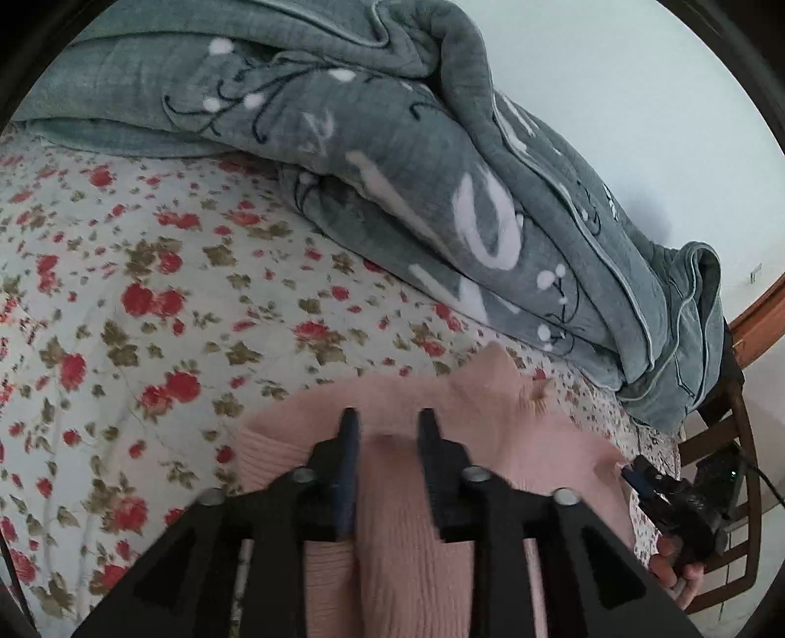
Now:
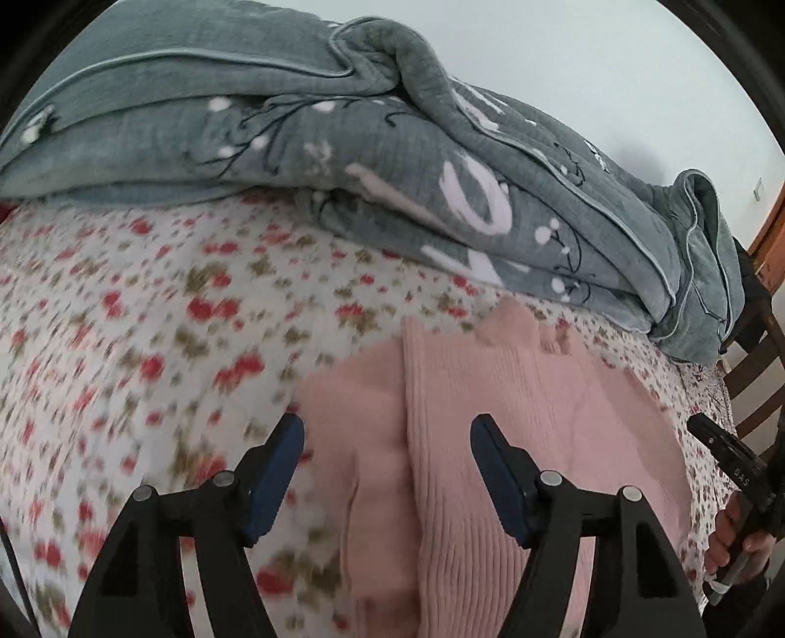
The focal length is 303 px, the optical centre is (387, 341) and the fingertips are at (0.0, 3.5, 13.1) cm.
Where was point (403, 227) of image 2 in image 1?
[394, 237]
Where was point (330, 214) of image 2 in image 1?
[314, 203]
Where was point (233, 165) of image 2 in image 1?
[217, 122]
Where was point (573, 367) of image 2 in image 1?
[541, 421]
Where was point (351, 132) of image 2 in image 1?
[364, 112]
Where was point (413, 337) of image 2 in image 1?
[380, 374]
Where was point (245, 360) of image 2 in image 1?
[179, 379]
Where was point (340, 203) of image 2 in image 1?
[328, 193]
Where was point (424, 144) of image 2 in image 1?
[446, 147]
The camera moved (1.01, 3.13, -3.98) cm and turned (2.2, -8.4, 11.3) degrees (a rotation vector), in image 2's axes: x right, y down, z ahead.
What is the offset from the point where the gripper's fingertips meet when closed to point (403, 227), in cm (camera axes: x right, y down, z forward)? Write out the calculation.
In image 1: (394, 237)
Lens distortion: too large to triangulate
Depth ≈ 28.7 cm
Right of the camera ≈ 1.6 cm
Down from the camera ≈ -11.3 cm
Offset = (right, down, depth) − fingertips = (1.6, -11.3, 28.7) − (0.0, 3.5, 13.1) = (1.6, -14.8, 15.6) cm
Between the fingers? no
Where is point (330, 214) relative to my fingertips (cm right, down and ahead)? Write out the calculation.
In image 1: (314, 203)
Lens distortion: small
With the camera's turn undone = (314, 203) rotated by (-2.2, 8.4, -11.3) degrees = (337, 232)
Disparity in y = 232 − 214 = 18 px
Pixels from centre = 232 − 341 = -109 px
Depth = (focal length × move down − pixels from centre × move ahead) / disparity = (303 × 3.13 − (-109) × (-3.98)) / 18 = (948.39 − 433.82) / 18 = 514.57 / 18 = 28.6 cm
Right of the camera ≈ -5.8 cm
Down from the camera ≈ -12.9 cm
Offset = (right, down, depth) − fingertips = (-5.8, -12.9, 28.6) − (0.0, 3.5, 13.1) = (-5.8, -16.4, 15.5) cm
Between the fingers? no
